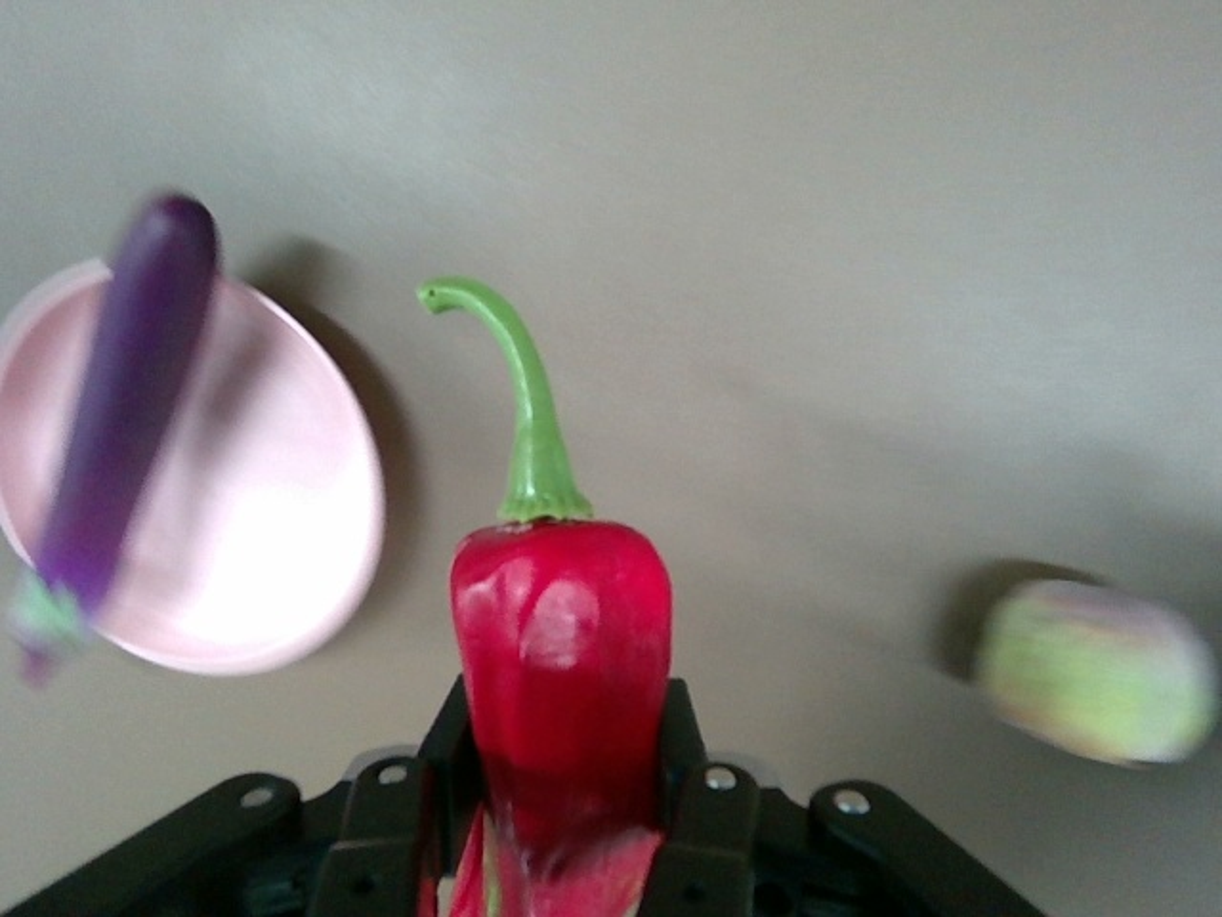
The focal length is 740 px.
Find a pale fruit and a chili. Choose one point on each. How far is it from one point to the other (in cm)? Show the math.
Pale fruit: at (1093, 673), depth ~ 28.0 cm
Chili: at (558, 677), depth ~ 12.4 cm
Difference across the image ~ 19.7 cm
Depth difference = 28.0 - 12.4 = 15.6 cm
Total distance = sqrt(difference across the image**2 + depth difference**2) = sqrt(19.7**2 + 15.6**2) = 25.1 cm
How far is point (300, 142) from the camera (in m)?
0.325
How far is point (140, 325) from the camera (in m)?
0.285
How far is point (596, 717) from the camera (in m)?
0.126
